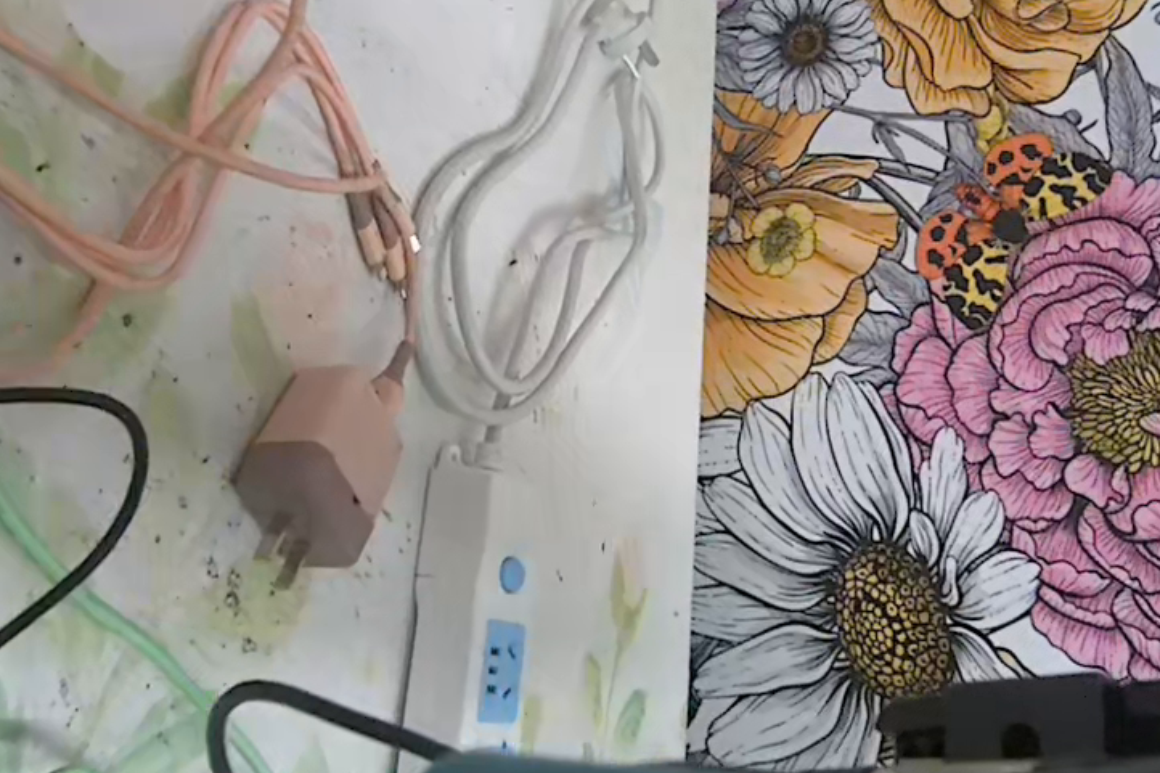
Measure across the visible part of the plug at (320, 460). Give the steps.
Physical span ≈ 4.4 cm
Opposite edges: (255, 434), (388, 487)
Apparent span = √((388 − 255)² + (487 − 434)²) = 143 px
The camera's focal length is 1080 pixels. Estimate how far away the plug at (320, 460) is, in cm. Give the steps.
Depth = focal length × physical span / apparent span = 1080 × 4.4 / 143 = 33.2 cm
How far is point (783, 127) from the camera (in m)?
0.915
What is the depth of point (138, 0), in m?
0.297
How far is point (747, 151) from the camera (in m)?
0.920
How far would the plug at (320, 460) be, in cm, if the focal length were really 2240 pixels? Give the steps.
Depth = focal length × physical span / apparent span = 2240 × 4.4 / 143 = 68.9 cm
